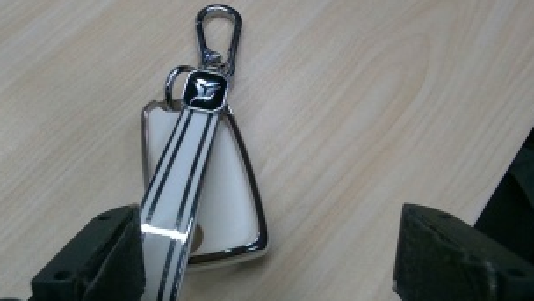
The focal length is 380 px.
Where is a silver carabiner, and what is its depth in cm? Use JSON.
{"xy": [213, 57], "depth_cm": 16.5}
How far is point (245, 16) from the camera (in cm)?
18.1
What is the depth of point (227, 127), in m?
0.14
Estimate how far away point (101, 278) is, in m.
0.07
